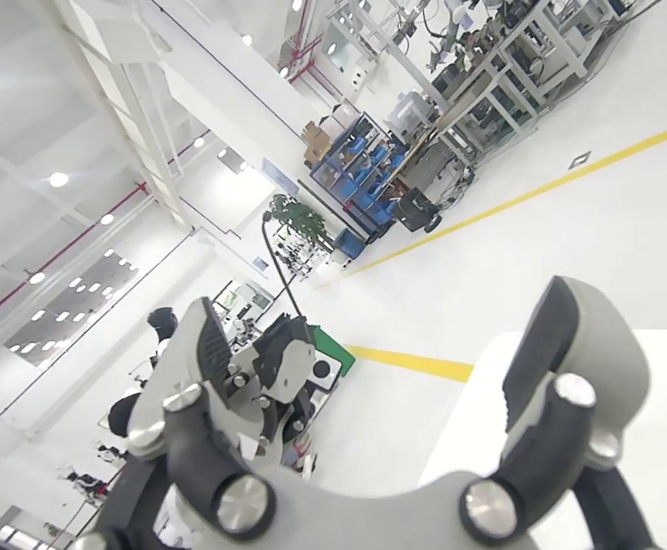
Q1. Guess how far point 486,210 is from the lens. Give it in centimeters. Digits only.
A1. 278.8

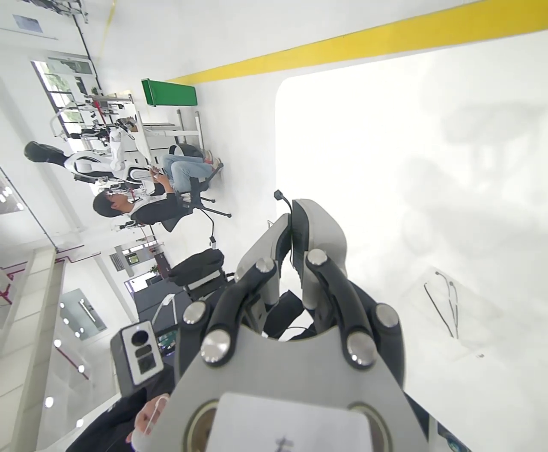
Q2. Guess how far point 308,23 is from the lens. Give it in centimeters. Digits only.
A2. 100.9

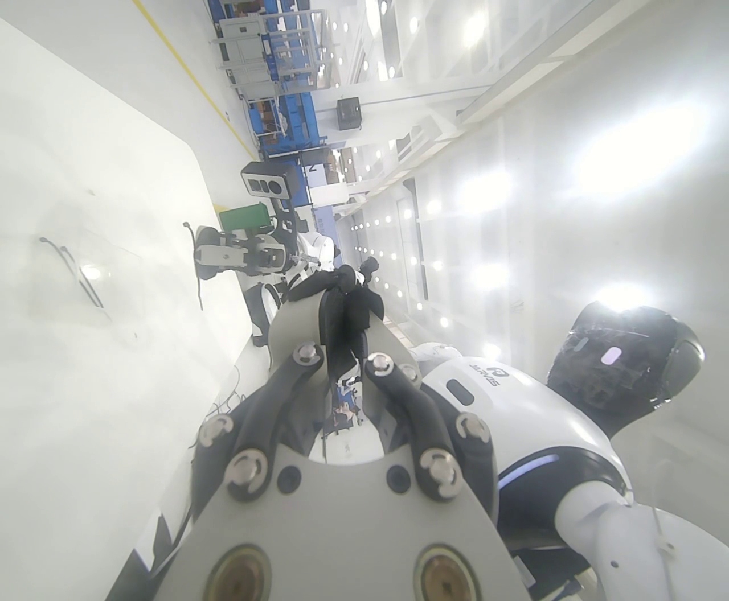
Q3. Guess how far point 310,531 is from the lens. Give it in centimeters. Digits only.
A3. 5.2

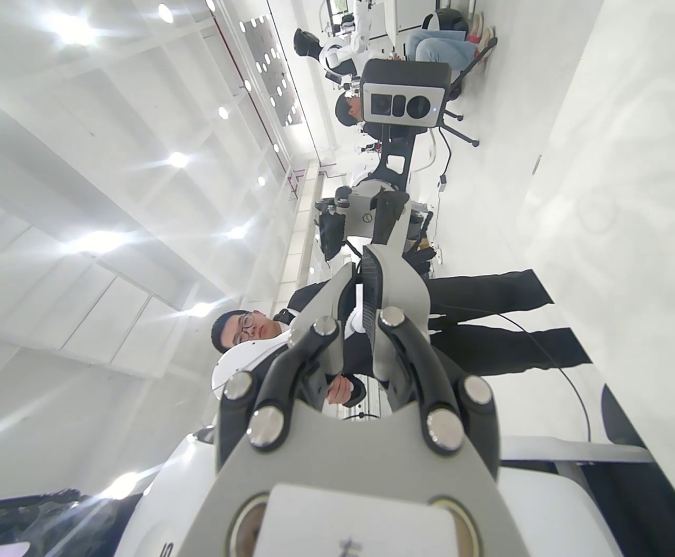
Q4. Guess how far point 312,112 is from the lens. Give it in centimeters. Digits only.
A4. 620.3

